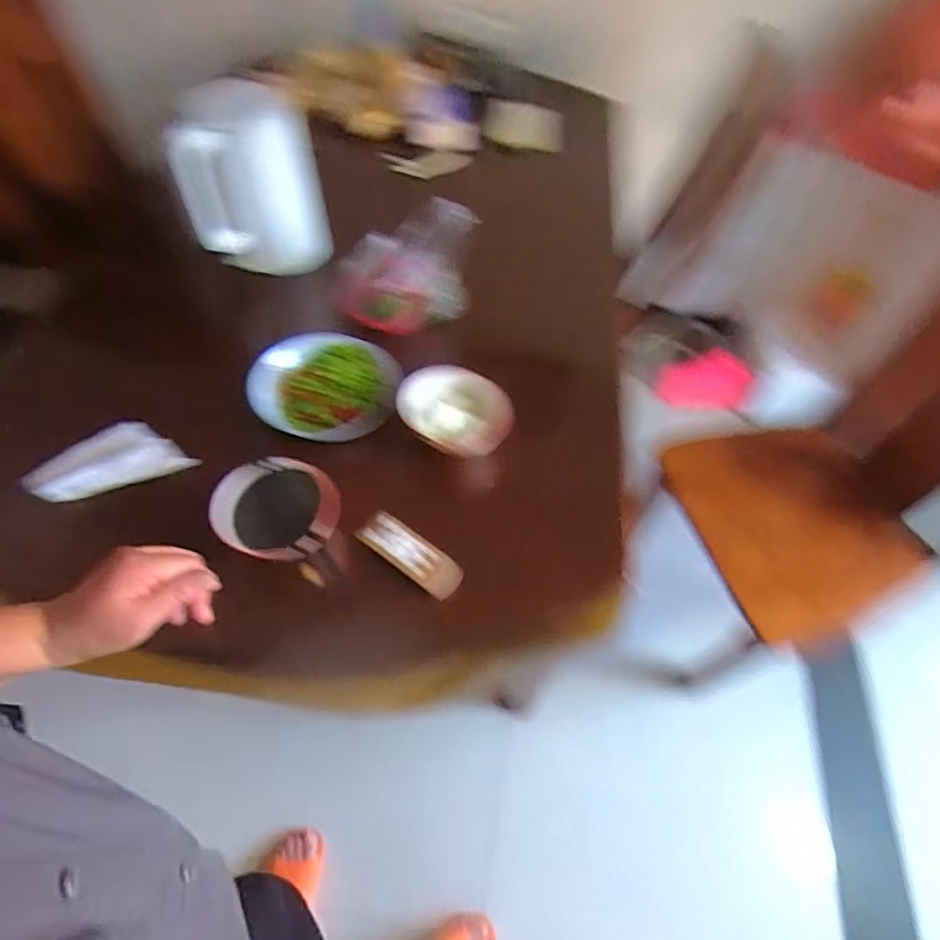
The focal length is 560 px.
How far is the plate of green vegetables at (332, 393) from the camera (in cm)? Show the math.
Edge pixels: (244, 385), (398, 385)
True span ≈ 20.7 cm
Apparent span = 398 - 244 = 154 px
Distance from the camera = focal length · true span / apparent span = 560 · 20.7 / 154 = 75.3 cm
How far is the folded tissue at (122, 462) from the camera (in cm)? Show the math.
Edge pixels: (21, 486), (175, 443)
True span ≈ 19.9 cm
Apparent span = √((175 - 21)² + (486 - 443)²) = 160 px
Distance from the camera = focal length · true span / apparent span = 560 · 19.9 / 160 = 69.7 cm
